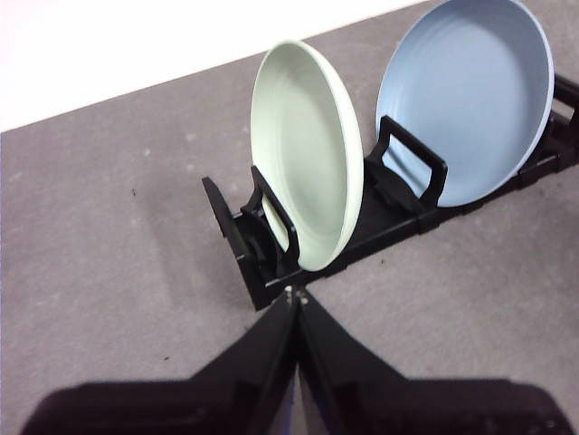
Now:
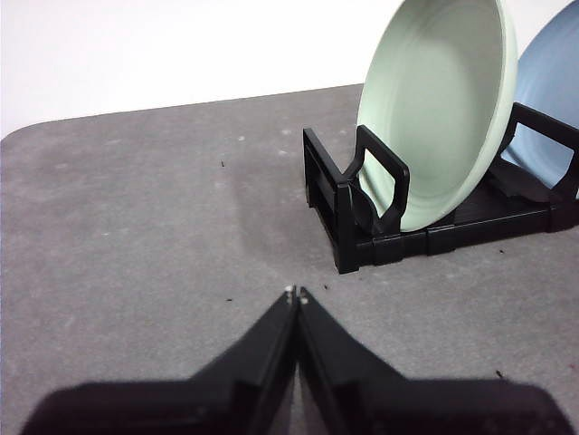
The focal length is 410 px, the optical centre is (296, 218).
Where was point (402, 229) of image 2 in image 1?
[301, 266]
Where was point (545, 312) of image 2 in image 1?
[412, 320]
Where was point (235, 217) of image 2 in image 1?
[158, 261]
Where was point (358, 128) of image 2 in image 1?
[252, 167]
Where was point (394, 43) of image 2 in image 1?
[268, 87]
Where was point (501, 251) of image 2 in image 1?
[382, 262]
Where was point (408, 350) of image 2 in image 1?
hidden
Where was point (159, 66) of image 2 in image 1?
[40, 75]
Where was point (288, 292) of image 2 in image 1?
on the gripper
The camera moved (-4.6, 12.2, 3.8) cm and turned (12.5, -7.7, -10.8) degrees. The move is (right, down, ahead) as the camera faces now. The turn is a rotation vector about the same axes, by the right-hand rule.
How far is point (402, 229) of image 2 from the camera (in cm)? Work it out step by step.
Match in image 1: (301, 266)
Lens distortion: small
With the camera's turn undone = (301, 266) rotated by (-12.5, 7.7, 10.8) degrees = (340, 367)
Parallax in y = 367 - 229 = 138 px
Pixels from centre = 367 - 218 = 149 px
Depth = (focal length * move down - pixels from centre * move ahead) / parallax = (410 * 12.2 - 149 * 3.8) / 138 = (5002 - 566.2) / 138 = 4435.8 / 138 = 32.1 cm
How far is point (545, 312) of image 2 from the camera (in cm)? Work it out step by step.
Match in image 1: (412, 320)
Lens distortion: small
With the camera's turn undone = (412, 320) rotated by (-12.5, 7.7, 10.8) degrees = (454, 459)
Parallax in y = 459 - 312 = 147 px
Pixels from centre = 459 - 218 = 241 px
Depth = (focal length * move down - pixels from centre * move ahead) / parallax = (410 * 12.2 - 241 * 3.8) / 147 = (5002 - 915.8) / 147 = 4086.2 / 147 = 27.8 cm
